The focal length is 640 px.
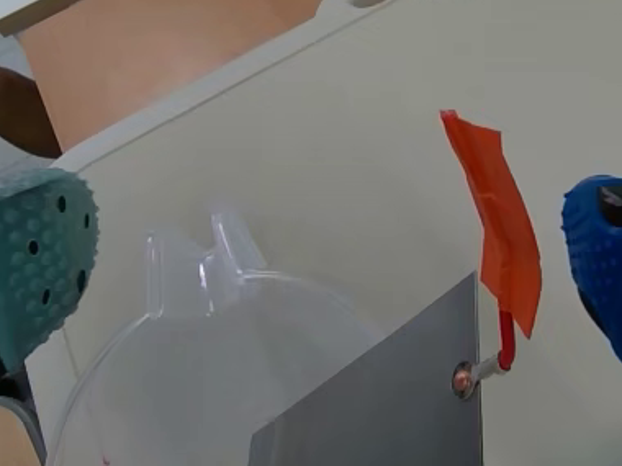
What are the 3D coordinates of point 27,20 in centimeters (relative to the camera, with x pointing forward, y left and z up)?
(78.6, 33.7, 25.5)

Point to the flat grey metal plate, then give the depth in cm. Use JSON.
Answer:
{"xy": [382, 434], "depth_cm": 14.2}

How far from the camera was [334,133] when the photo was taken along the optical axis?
0.310 meters

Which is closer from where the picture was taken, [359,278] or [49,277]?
[49,277]

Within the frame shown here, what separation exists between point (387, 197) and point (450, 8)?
0.118 m

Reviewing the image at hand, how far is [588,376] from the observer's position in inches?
9.08

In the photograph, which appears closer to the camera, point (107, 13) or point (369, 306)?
point (369, 306)

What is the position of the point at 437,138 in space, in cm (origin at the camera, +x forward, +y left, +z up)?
(29.5, -6.0, 4.5)

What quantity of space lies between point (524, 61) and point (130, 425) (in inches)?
9.25

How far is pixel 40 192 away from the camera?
0.106 meters

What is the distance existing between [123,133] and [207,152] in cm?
5.0

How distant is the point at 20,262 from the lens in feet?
0.341

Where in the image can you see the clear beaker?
(133,450)

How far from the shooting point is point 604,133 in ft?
0.896

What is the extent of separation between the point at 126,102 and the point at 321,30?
1.256 feet

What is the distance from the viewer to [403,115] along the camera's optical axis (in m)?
0.305

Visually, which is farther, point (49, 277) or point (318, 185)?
point (318, 185)

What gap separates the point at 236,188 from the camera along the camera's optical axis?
0.310 metres

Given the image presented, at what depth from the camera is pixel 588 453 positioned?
219 mm
